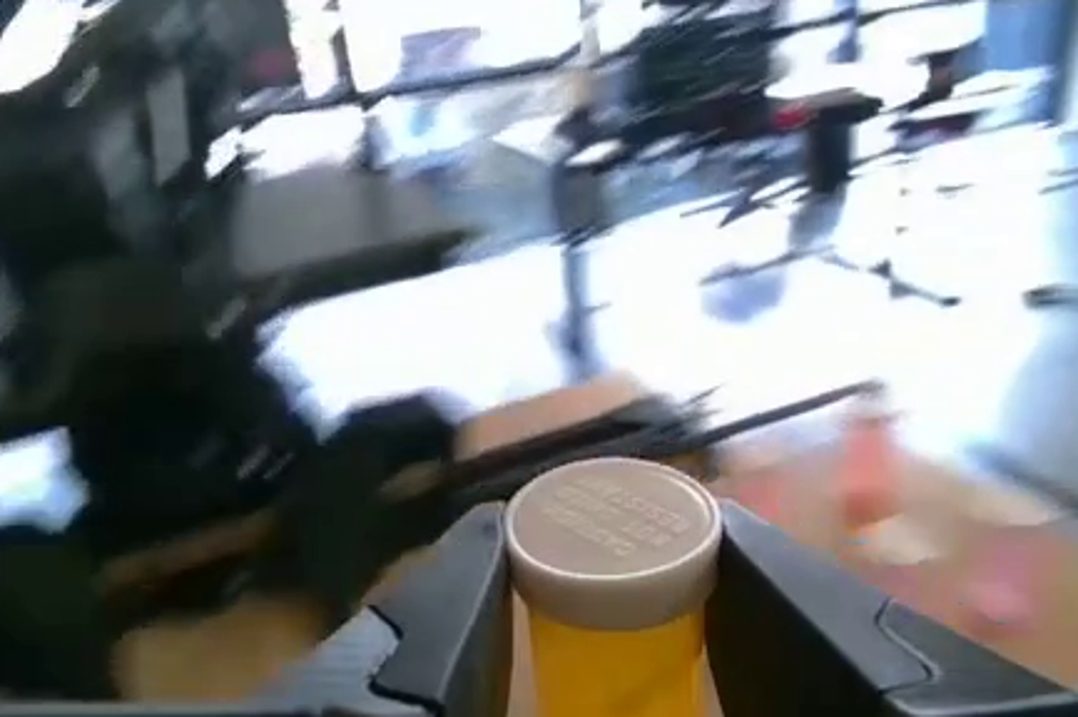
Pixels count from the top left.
Input: Depth estimate for the white cap located at x=611, y=521, please. Report lengths in inches. Use a full sentence.
Output: The camera sees the white cap located at x=611, y=521 at a depth of 3.7 inches.
Input: How wide does the hand have to open to take the white cap located at x=611, y=521 in inches? Use a full sentence.
Output: The real-world width of the white cap located at x=611, y=521 is close to 0.9 inches.
